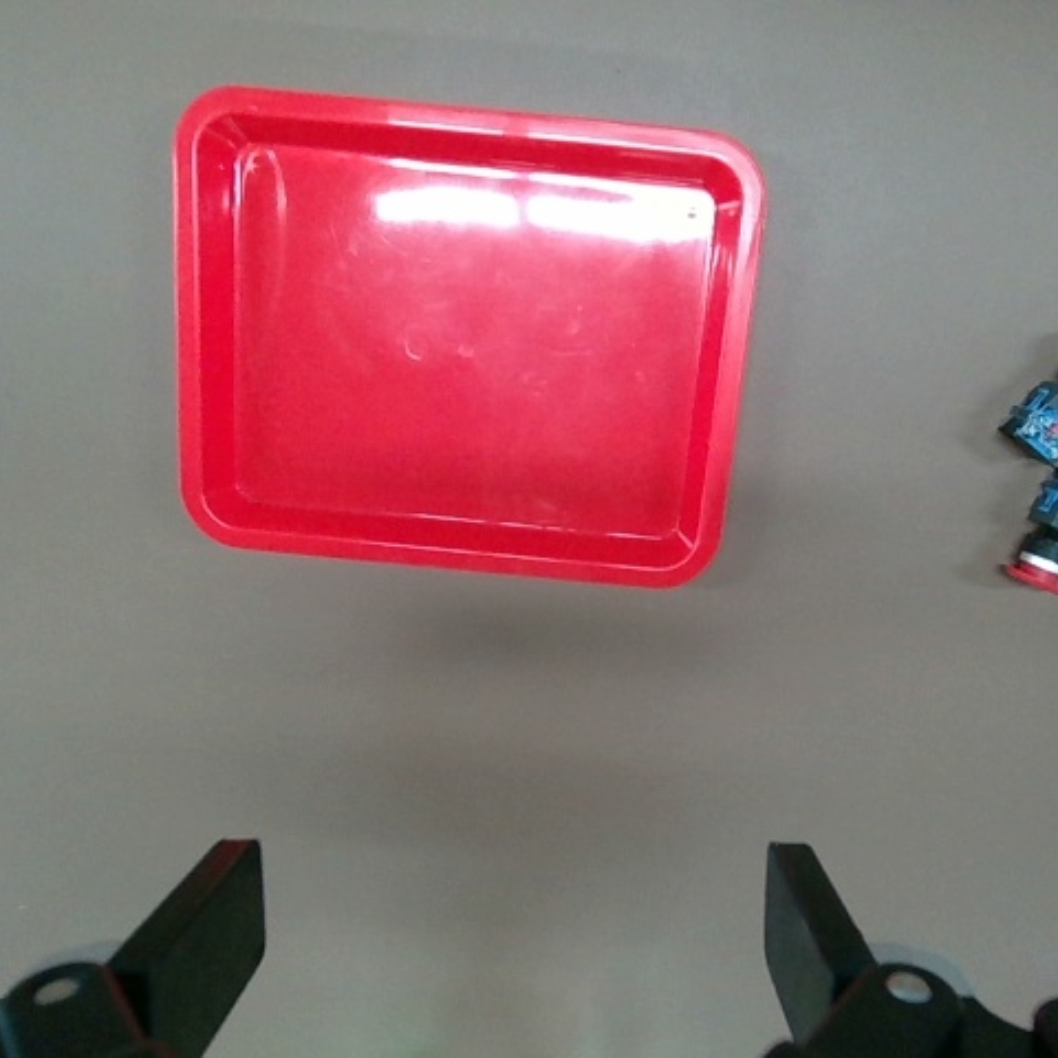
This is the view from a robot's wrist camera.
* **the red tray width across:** 33.1 centimeters
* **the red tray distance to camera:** 50.2 centimeters
